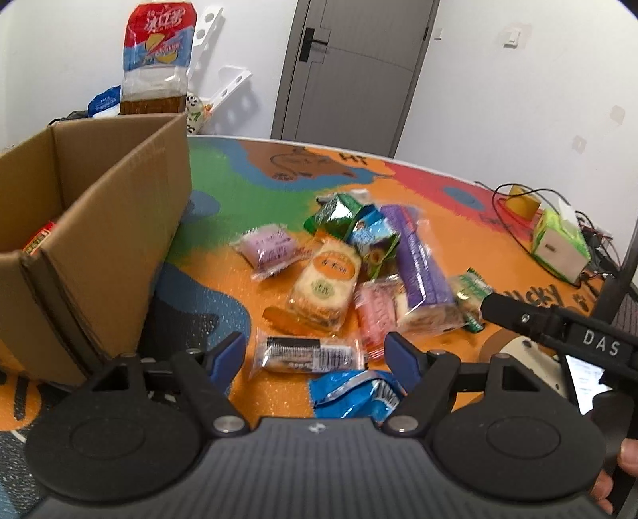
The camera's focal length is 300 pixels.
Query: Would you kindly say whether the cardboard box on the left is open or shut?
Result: It is open.
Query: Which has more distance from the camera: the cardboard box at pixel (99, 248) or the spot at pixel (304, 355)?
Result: spot at pixel (304, 355)
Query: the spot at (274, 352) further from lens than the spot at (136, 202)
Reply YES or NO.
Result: YES
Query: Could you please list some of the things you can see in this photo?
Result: I can see a cardboard box, a pile of wrapped snacks, a colourful table, some black cables, a door and a black gripper.
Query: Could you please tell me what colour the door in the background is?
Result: The door in the background is grey.
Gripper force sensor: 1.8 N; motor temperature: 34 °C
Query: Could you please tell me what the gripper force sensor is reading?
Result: The gripper force sensor is reading 1.8 N.
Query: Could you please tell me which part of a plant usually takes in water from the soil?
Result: The roots.
